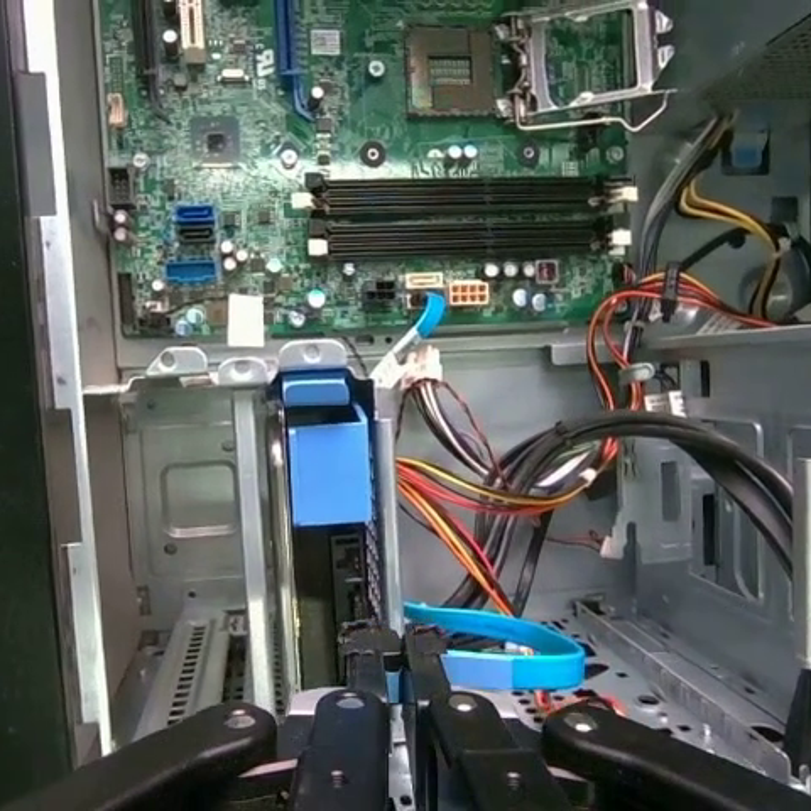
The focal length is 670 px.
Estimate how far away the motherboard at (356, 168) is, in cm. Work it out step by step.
Actual size ≈ 24.3 cm
Endpoints: (105, 168), (625, 168)
Apparent size = 625 − 105 = 520 px
Depth = focal length × actual size / apparent size = 670 × 24.3 / 520 = 31.3 cm
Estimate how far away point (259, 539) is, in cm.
17.6
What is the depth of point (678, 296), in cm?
29.0
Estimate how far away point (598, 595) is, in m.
0.348
